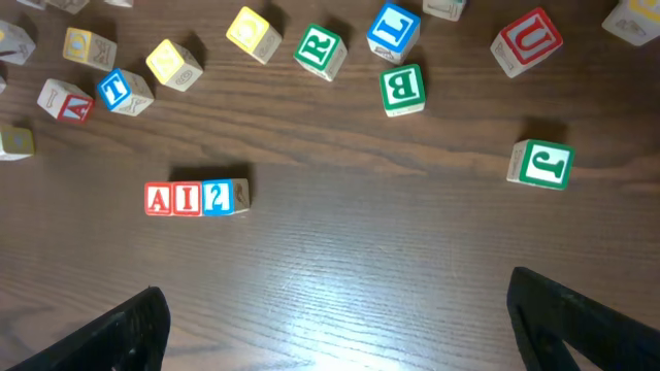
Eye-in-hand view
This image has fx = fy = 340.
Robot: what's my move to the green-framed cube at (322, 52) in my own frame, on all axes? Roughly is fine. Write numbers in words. left five millimetres, up fifty-seven millimetres, forward two hundred nine millimetres
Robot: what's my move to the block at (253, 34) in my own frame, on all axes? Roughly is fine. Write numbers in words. left sixty-two millimetres, up sixty-nine millimetres, forward two hundred twenty-nine millimetres
